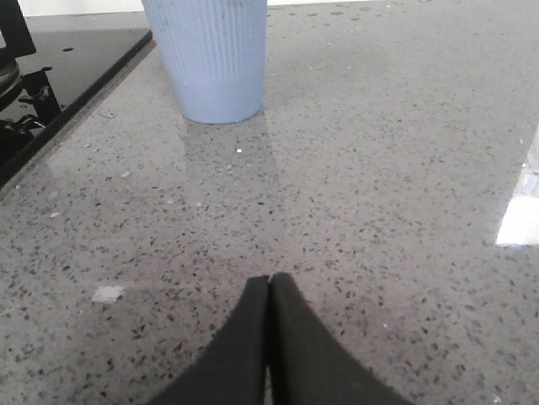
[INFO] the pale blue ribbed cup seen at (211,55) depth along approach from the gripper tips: 150 millimeters
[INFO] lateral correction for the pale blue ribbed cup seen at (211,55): left
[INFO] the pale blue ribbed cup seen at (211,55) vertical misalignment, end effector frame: up: 62 millimeters
